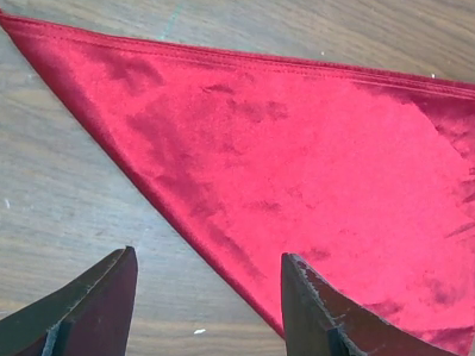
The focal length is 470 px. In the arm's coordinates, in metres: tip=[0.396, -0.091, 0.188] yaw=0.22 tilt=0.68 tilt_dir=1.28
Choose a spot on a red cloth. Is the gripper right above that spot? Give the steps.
Red cloth: at (376, 174)
Spot straight below the gripper: (118, 157)
Error right in the picture ≈ 0.212 m
Error up in the picture ≈ -0.030 m
Picture right, in the arm's axes = (cos(yaw), sin(yaw)) = (cos(0.22), sin(0.22)) = (0.976, 0.218)
Picture up, in the arm's axes = (-sin(yaw), cos(yaw)) = (-0.218, 0.976)
Move = error right * picture right + error up * picture up = 0.212 * (0.976, 0.218) + (-0.030) * (-0.218, 0.976) = (0.213, 0.017) m
Target = tip + move = (0.396, -0.091) + (0.213, 0.017) = (0.609, -0.074) m
Distance to move = sqrt(0.213^2 + 0.017^2) = 0.214 m
Lined up (within 0.02 m)? 0.214 >= 0.02, so no
